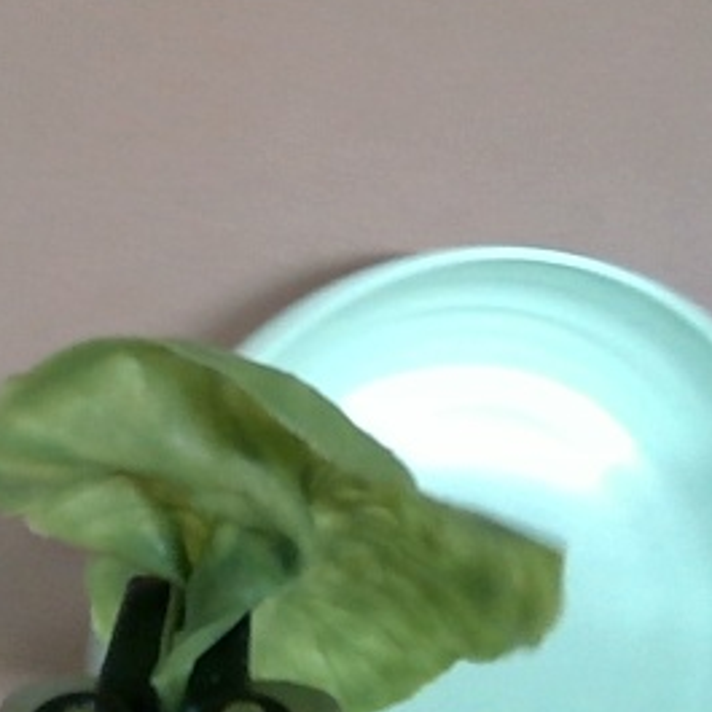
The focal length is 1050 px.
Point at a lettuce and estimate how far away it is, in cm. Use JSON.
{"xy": [181, 460], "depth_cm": 14.4}
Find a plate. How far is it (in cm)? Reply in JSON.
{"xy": [562, 398], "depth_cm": 27.5}
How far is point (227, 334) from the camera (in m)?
0.27
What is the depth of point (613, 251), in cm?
29.4
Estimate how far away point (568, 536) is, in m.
0.27
